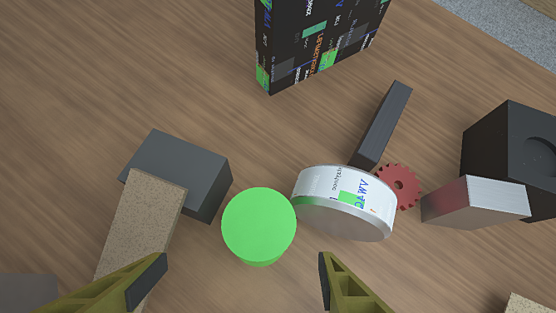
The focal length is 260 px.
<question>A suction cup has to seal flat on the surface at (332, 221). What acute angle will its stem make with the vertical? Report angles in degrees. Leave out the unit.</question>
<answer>90</answer>
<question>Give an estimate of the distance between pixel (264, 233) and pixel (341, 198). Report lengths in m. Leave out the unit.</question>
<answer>0.056</answer>
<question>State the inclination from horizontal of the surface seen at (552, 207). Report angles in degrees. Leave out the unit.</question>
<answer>90</answer>
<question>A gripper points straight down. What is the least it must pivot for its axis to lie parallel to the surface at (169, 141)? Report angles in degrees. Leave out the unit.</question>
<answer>90</answer>
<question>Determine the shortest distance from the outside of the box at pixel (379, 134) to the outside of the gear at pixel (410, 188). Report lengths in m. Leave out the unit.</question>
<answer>0.008</answer>
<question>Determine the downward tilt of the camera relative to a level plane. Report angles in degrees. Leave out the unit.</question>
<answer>65</answer>
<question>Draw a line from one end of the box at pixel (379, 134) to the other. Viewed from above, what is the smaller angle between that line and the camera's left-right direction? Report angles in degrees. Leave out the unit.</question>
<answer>59</answer>
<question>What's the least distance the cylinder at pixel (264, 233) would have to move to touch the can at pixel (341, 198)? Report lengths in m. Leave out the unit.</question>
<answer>0.007</answer>
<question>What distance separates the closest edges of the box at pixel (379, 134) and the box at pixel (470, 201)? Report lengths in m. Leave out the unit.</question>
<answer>0.062</answer>
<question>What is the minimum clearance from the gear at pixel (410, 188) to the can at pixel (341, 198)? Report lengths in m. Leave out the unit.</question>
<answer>0.023</answer>
